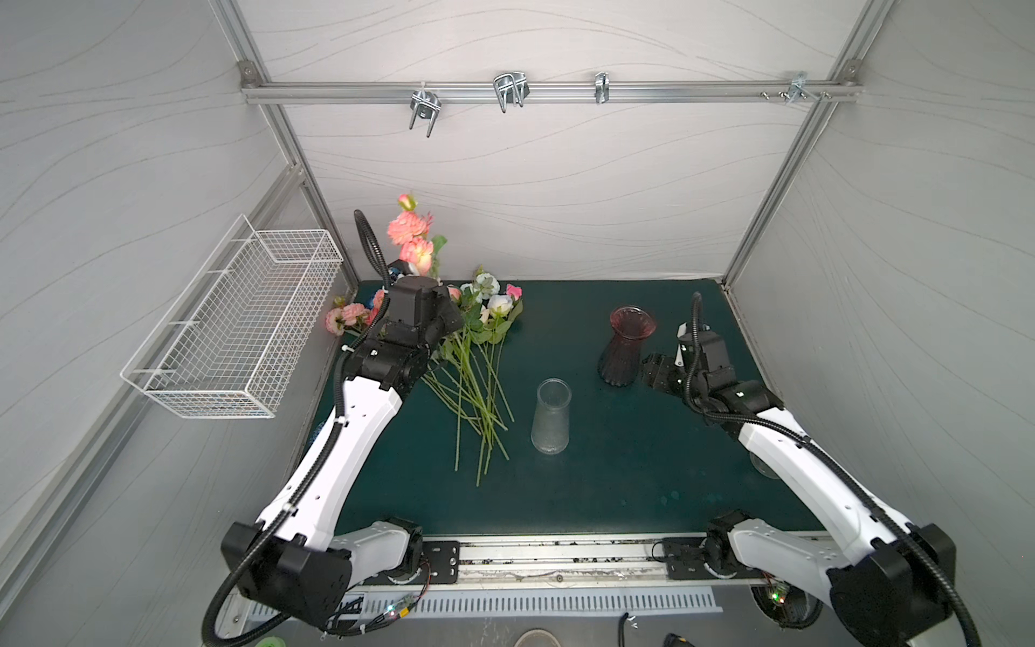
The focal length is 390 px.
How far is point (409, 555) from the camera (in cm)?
65.7
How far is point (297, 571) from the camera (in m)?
0.365
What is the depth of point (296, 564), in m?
0.367
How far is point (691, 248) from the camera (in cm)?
118.5
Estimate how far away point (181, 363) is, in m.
0.606
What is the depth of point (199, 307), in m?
0.642
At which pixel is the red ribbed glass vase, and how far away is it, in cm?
(621, 369), 95.0 cm
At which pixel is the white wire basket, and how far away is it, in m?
(228, 343), 0.695 m
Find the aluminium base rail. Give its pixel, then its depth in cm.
(524, 560), 76.4 cm
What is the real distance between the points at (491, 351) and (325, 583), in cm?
69.3
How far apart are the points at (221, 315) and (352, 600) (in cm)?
56.7
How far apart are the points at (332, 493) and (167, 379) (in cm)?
37.8
